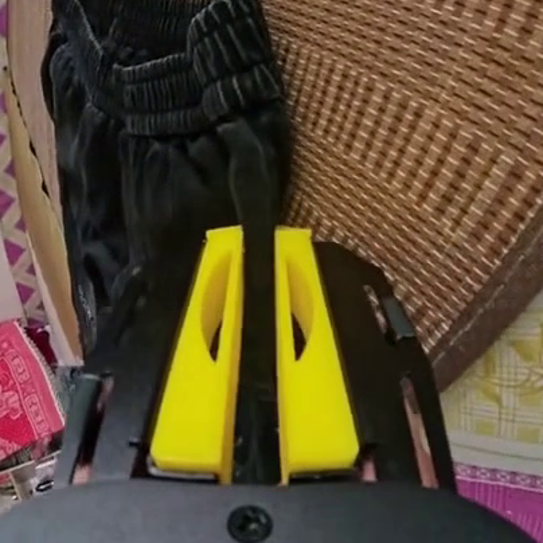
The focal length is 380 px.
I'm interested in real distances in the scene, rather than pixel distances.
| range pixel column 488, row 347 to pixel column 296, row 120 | 0.14 m |
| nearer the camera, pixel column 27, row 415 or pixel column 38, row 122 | pixel column 38, row 122 |
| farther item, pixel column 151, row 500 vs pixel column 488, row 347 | pixel column 488, row 347 |
